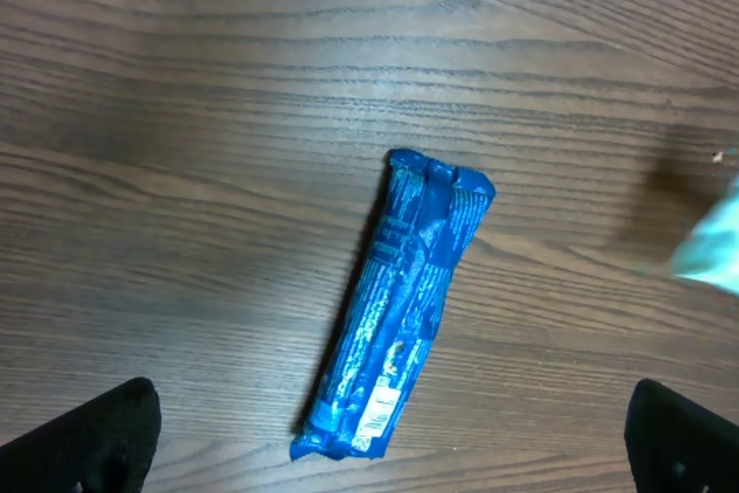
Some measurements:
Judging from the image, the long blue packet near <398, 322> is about 18.8 cm long.
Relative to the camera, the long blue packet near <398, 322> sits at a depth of 24.7 cm.
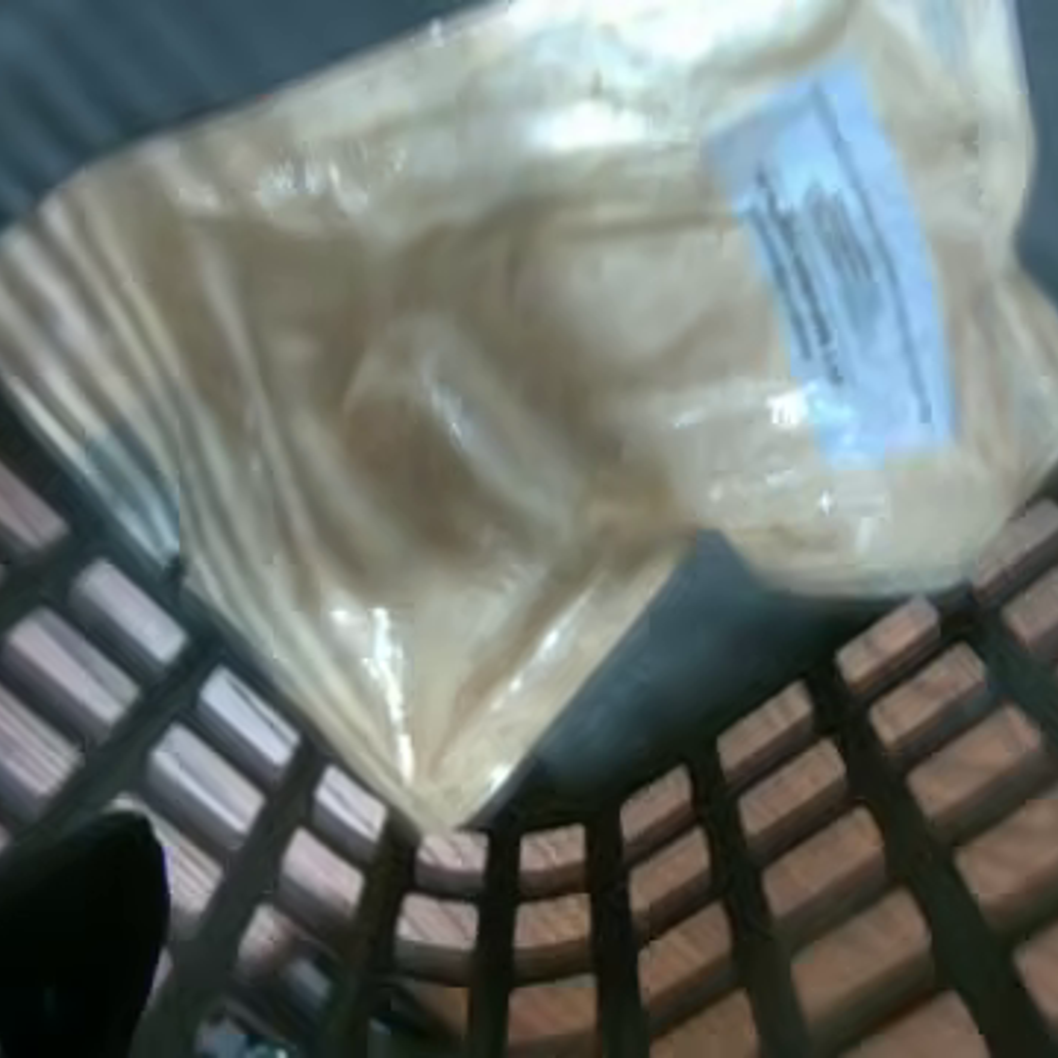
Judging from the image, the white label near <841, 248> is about 7.5 cm long.
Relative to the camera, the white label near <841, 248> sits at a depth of 18.2 cm.
